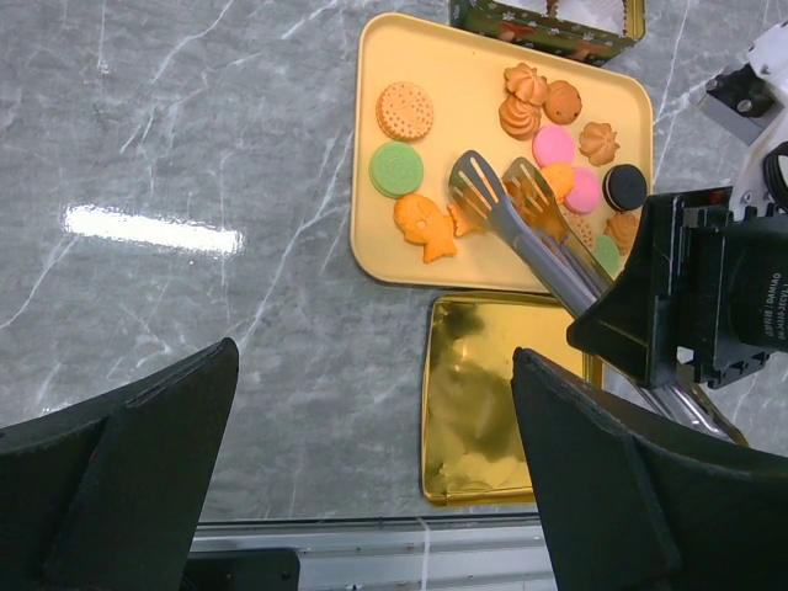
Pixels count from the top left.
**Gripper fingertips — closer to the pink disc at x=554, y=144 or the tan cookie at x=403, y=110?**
the tan cookie

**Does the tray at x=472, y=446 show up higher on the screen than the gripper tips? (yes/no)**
no

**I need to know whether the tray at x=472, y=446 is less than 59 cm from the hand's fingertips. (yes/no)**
yes

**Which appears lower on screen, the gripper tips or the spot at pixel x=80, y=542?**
the spot at pixel x=80, y=542

